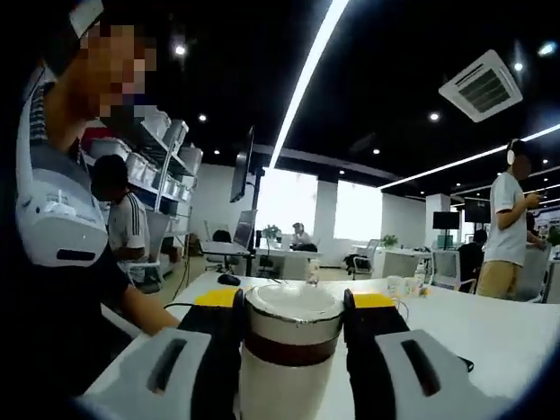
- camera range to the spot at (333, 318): 3.2 inches
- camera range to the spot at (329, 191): 194.5 inches
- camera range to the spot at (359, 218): 191.3 inches
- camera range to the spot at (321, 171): 194.7 inches
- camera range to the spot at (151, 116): 59.0 inches
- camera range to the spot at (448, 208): 152.4 inches
